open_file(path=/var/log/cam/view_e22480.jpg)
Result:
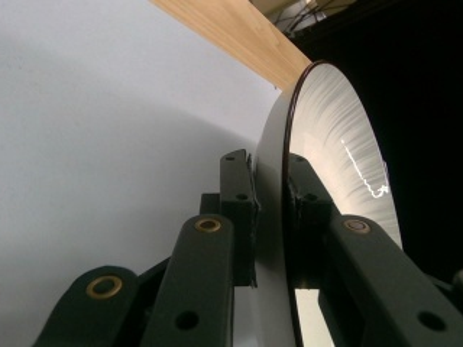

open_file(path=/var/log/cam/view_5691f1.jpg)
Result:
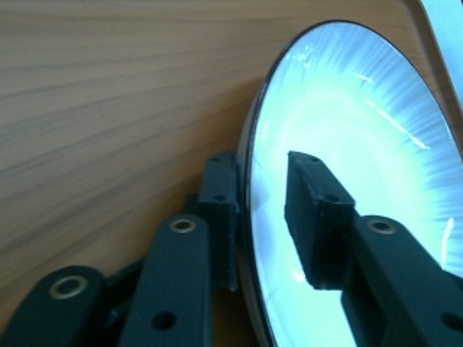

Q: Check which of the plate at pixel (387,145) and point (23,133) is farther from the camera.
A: plate at pixel (387,145)
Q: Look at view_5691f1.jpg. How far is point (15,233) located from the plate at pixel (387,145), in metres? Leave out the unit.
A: 0.177
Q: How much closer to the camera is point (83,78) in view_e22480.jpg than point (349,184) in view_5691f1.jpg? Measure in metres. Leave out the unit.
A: 0.031
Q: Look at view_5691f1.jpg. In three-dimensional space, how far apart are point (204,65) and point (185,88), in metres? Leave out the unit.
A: 0.015
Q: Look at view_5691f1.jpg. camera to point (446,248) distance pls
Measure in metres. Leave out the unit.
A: 0.183
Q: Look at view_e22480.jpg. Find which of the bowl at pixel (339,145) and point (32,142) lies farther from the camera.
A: bowl at pixel (339,145)
